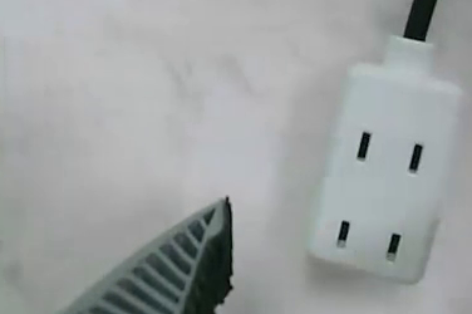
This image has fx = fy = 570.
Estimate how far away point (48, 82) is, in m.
0.168
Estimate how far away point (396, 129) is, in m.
0.135
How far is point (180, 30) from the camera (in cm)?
15.8
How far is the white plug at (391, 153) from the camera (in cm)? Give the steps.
Real size ≈ 5.7 cm
Edges: (364, 268), (418, 41)
Apparent size = √((418 - 364)² + (268 - 41)²) = 233 px
Distance from the camera = focal length × real size / apparent size = 570 × 5.7 / 233 = 13.9 cm
